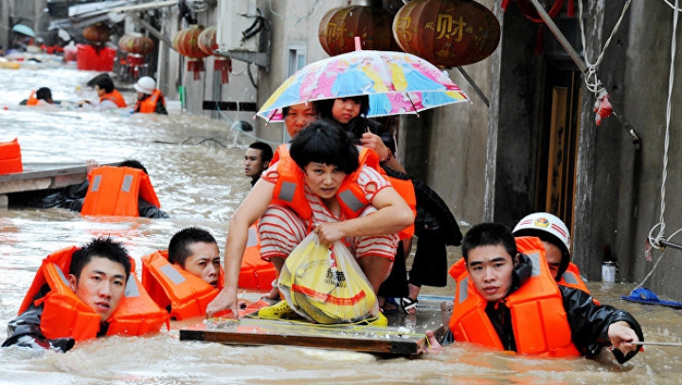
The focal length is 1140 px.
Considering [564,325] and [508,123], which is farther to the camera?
[508,123]

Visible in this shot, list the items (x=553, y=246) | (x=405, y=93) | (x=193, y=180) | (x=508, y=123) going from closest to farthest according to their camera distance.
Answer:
(x=553, y=246) < (x=405, y=93) < (x=508, y=123) < (x=193, y=180)

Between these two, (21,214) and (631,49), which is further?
(21,214)

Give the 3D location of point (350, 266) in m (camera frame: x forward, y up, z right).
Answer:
(5.93, -0.39, 0.05)

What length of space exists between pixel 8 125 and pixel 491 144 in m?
13.8

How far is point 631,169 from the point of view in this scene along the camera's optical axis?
27.3 feet

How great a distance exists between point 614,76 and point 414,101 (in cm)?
169

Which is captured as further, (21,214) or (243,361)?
(21,214)

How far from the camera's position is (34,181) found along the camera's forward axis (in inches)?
484

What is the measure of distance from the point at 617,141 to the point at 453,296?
1748 millimetres

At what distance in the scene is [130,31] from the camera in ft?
146

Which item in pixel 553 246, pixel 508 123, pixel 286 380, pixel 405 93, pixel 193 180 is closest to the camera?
pixel 286 380

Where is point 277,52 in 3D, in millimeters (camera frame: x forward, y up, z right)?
(20125, 2476, -1133)

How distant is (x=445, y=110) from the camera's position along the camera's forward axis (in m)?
12.6

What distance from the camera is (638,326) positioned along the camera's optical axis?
553 cm

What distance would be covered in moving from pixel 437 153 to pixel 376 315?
6.93 meters

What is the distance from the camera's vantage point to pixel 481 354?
19.2 feet

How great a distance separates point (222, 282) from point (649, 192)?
3.12 meters

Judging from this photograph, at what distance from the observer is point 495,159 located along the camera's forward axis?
408 inches

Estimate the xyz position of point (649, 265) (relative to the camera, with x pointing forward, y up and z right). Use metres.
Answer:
(8.09, -0.52, 2.20)

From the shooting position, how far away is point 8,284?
8047 millimetres

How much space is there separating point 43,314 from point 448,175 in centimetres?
719

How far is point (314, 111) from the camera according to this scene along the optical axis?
6672 millimetres
